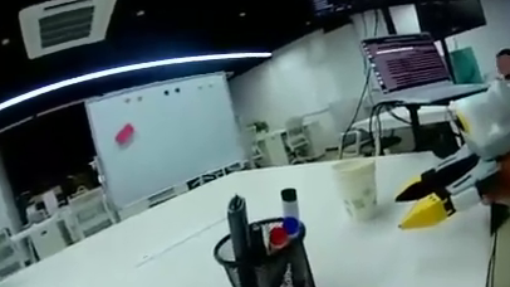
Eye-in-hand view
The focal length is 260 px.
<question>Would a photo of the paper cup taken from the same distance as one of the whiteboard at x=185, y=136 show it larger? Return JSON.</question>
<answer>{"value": "no"}</answer>
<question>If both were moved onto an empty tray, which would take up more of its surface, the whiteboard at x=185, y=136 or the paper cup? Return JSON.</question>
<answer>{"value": "the whiteboard"}</answer>
